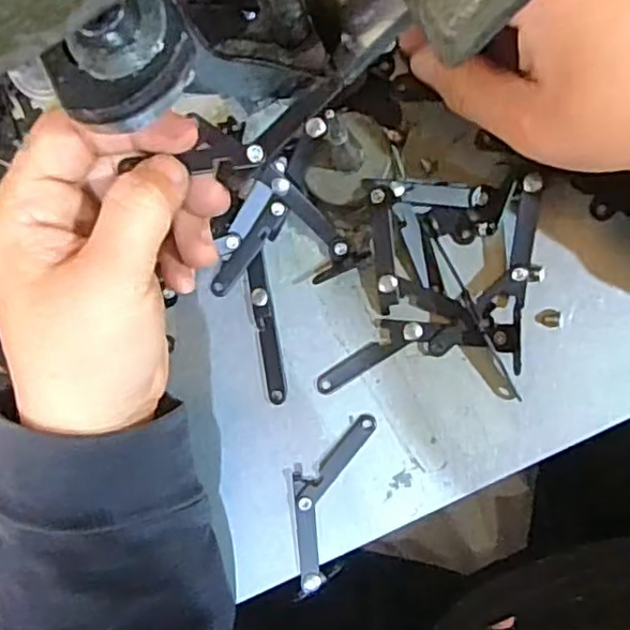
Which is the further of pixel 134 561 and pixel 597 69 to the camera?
pixel 134 561

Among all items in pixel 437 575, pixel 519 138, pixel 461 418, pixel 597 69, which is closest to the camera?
pixel 597 69

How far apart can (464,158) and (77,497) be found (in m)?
0.21

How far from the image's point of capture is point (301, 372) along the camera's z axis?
31.3cm

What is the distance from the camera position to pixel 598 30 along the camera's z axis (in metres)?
0.22

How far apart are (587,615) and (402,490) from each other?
127 mm

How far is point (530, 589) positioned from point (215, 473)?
8.21 inches

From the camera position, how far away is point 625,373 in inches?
11.34

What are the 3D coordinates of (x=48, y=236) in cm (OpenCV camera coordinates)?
(-8.7, -2.5, 23.2)

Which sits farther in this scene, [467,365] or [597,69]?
[467,365]

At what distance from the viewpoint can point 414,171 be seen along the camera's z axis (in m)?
0.31

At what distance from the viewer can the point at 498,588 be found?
421mm

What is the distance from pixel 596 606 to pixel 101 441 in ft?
0.85

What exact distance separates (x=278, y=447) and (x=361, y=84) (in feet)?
0.53

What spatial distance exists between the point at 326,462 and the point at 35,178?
0.17 m

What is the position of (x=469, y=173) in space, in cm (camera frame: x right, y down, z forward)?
(6.6, -6.0, 30.6)

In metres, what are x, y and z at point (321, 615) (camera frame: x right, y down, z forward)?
(0.005, 0.216, 0.481)

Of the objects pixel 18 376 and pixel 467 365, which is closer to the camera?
pixel 18 376

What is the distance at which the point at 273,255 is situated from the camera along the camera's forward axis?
317 millimetres

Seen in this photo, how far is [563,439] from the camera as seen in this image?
292mm

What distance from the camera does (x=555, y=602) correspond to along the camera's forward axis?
1.202 feet

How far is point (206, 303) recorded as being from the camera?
323 millimetres

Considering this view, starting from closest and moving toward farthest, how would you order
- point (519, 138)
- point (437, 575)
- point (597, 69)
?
point (597, 69) → point (519, 138) → point (437, 575)
